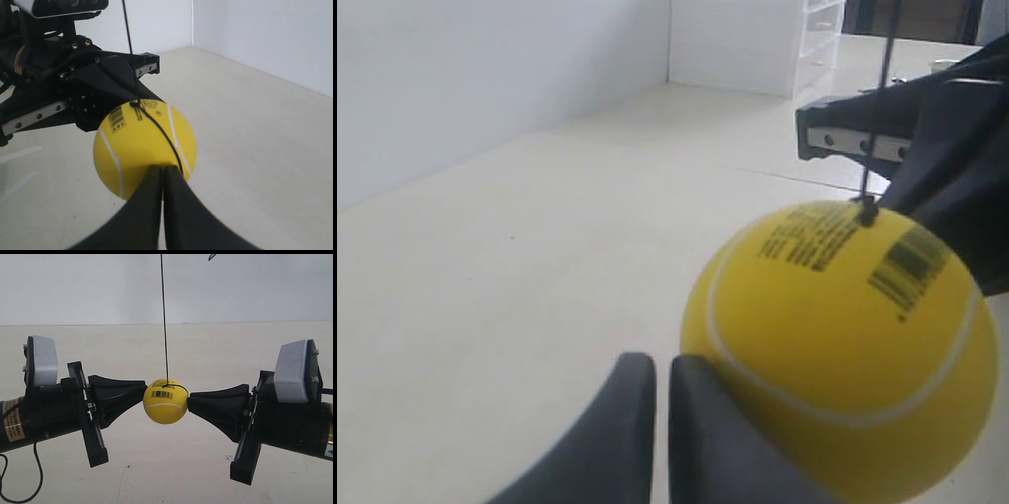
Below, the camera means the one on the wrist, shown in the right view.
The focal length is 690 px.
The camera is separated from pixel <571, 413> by 40.7 cm.
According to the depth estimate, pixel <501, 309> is 51.1 cm from the camera.
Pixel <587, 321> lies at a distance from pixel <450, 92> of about 38.9 cm.
